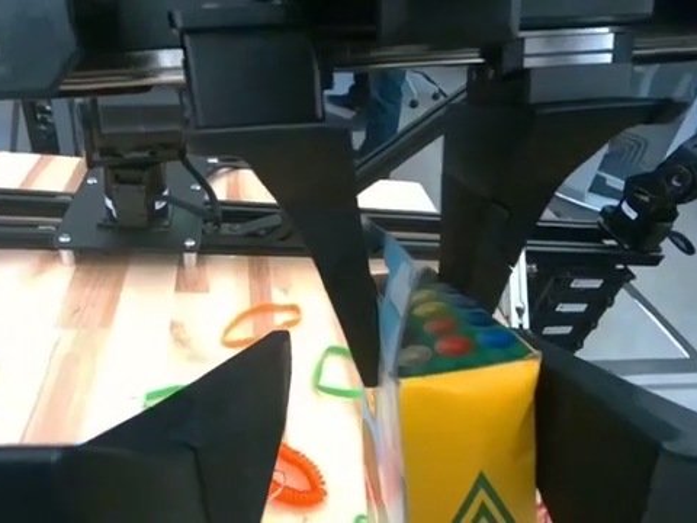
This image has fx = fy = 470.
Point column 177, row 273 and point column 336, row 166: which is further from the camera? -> point column 177, row 273
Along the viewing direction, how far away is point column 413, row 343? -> 9.0 cm
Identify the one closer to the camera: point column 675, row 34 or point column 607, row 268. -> point column 675, row 34
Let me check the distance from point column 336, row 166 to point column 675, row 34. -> 8.2 cm
